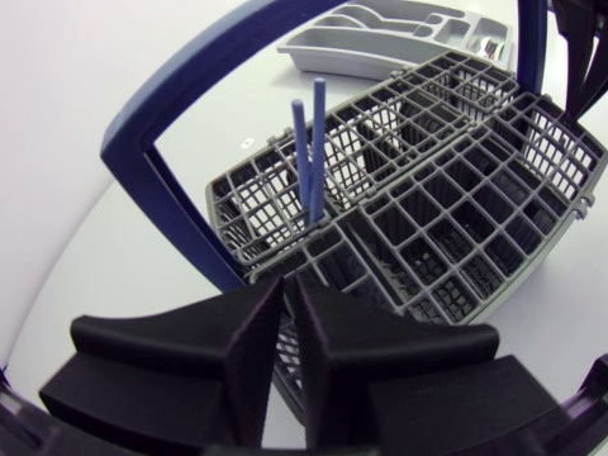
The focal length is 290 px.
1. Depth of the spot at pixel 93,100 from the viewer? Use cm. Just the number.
38.3
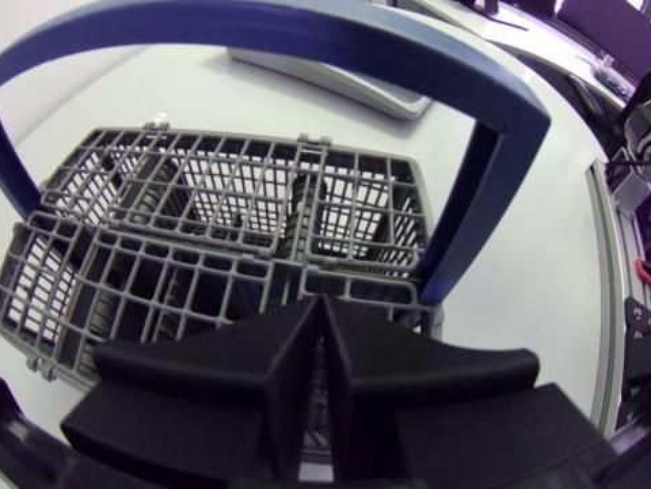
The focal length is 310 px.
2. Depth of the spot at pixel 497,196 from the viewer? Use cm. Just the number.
7.4
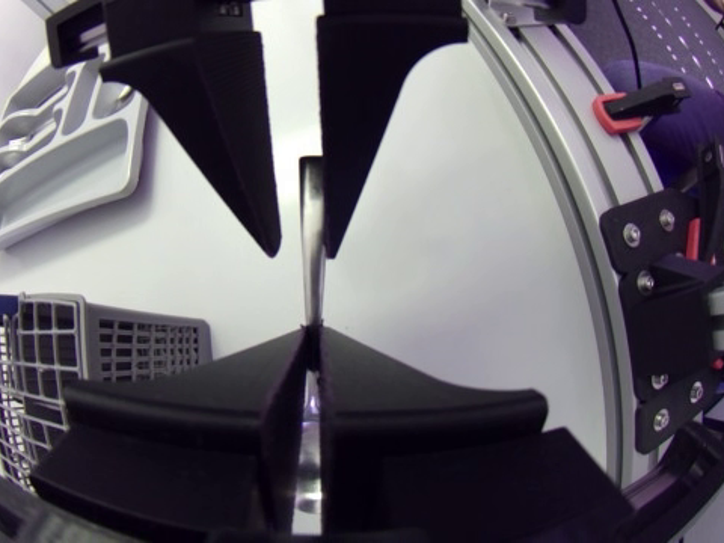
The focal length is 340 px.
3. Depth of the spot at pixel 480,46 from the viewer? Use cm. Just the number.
23.0
